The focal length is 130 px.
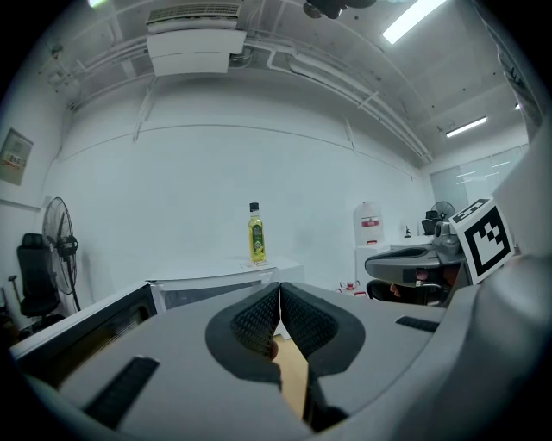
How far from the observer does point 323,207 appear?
1269 mm

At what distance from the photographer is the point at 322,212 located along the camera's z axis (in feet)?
4.12

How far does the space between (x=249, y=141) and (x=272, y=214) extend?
0.72 m

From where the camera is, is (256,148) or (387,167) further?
(387,167)

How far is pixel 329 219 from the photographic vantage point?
50.38 inches

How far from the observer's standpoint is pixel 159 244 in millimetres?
775

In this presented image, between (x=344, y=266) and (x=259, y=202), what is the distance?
1.13m

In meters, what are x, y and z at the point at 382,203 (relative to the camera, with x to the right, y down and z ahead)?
(1.600, -0.242, 1.653)

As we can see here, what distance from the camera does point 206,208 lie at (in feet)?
3.02

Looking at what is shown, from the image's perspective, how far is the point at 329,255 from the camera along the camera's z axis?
4.056 ft

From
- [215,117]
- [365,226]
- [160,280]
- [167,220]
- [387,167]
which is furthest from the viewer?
[387,167]

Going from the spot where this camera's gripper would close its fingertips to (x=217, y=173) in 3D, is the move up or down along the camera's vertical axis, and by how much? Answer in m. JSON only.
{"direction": "up", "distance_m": 0.429}

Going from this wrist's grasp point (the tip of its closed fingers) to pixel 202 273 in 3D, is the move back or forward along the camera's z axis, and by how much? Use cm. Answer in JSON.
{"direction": "forward", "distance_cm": 19.4}

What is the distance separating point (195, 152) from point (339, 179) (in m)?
1.49

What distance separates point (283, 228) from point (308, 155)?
0.83 metres

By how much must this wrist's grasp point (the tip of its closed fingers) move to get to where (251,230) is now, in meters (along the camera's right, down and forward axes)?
(-0.094, -0.017, 0.323)

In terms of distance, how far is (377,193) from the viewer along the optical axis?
1632 millimetres

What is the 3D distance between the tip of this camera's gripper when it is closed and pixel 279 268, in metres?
0.24

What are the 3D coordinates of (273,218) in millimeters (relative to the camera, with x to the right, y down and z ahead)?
(-26, -11, 1088)

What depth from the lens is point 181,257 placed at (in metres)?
0.82

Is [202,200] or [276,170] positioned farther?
[276,170]

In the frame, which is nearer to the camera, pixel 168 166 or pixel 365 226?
pixel 168 166

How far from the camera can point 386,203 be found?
1699mm

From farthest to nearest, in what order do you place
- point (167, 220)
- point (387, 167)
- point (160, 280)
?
point (387, 167) > point (167, 220) > point (160, 280)

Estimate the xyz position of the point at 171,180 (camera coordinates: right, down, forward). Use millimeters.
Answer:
(-834, -310, 840)

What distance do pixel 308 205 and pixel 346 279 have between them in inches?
37.48

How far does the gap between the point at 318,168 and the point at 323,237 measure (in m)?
0.73
